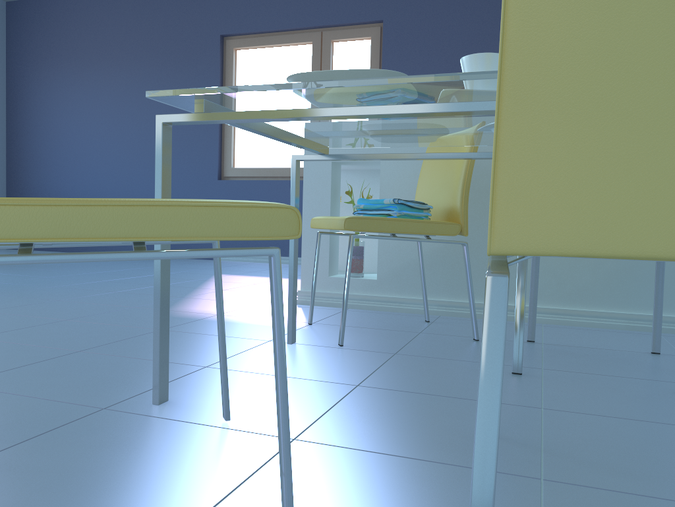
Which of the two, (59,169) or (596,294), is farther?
(59,169)

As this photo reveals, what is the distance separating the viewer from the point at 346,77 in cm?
98

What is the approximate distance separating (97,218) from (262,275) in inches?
130

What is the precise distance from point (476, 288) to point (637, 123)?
1.81 m

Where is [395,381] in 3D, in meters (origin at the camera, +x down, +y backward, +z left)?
(0.29, -1.34, -0.13)

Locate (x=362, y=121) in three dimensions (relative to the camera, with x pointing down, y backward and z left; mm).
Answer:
(-282, -1248, -54)

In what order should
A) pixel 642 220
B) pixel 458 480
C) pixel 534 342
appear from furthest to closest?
pixel 534 342 > pixel 458 480 > pixel 642 220

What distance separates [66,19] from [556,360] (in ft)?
19.0

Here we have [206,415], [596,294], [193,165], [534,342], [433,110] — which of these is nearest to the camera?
[433,110]

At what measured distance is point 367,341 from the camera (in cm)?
179

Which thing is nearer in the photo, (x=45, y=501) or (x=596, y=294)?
(x=45, y=501)

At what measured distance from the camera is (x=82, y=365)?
4.63 feet

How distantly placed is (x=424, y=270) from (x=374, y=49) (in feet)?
10.1

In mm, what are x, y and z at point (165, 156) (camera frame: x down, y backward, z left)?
(-185, -1111, 326)

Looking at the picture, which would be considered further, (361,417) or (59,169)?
(59,169)

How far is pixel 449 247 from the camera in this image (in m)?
2.34

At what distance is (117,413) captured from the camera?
1.07 meters

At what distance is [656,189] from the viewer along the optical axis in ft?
1.77

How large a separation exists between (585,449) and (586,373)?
1.81 ft

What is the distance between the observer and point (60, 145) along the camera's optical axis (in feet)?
18.9

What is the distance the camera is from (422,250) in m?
2.38

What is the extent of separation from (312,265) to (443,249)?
1.88ft

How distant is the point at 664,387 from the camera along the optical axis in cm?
135
